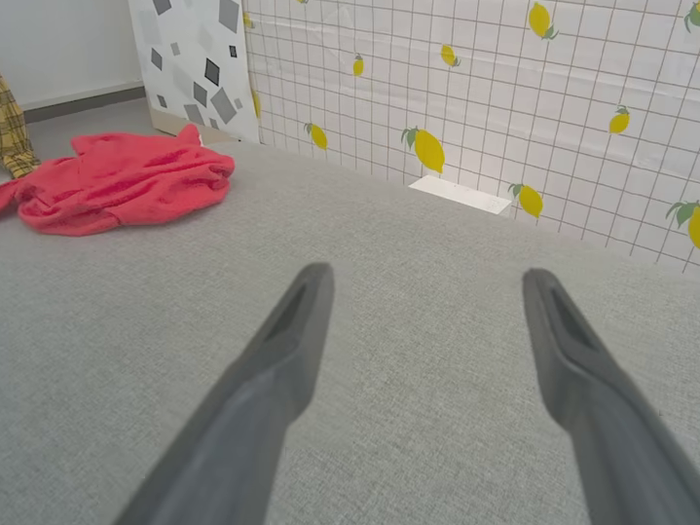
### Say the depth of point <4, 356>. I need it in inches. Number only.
13.6

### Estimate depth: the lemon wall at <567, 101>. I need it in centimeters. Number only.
82.6

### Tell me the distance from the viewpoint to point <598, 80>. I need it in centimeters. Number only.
77.6

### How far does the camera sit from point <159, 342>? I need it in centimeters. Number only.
34.2

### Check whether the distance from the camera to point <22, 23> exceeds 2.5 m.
nope

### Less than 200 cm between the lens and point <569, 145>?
yep

